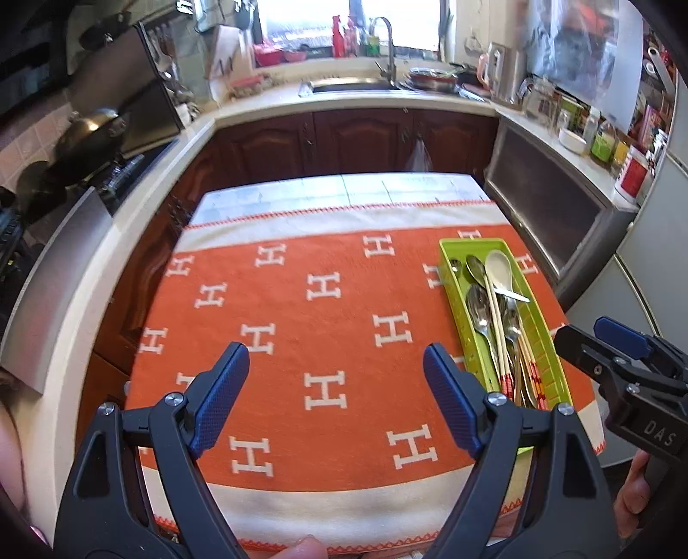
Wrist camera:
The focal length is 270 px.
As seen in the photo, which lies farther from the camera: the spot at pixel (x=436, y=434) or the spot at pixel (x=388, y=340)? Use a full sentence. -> Of the spot at pixel (x=436, y=434) and the spot at pixel (x=388, y=340), the one sitting further away is the spot at pixel (x=388, y=340).
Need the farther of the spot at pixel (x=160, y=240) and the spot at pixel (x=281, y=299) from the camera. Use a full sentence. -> Of the two, the spot at pixel (x=160, y=240) and the spot at pixel (x=281, y=299), the farther is the spot at pixel (x=160, y=240).
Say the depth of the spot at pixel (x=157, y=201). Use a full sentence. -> From where the picture was taken, the spot at pixel (x=157, y=201) is about 454 millimetres away.
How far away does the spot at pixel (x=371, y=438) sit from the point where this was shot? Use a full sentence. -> Along the camera's viewing axis, the spot at pixel (x=371, y=438) is 239 millimetres out.
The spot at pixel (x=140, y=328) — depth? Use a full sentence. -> The estimated depth of the spot at pixel (x=140, y=328) from the camera is 401 millimetres.
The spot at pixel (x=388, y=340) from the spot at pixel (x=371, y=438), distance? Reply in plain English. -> Straight-line distance, the spot at pixel (x=388, y=340) to the spot at pixel (x=371, y=438): 123 millimetres.
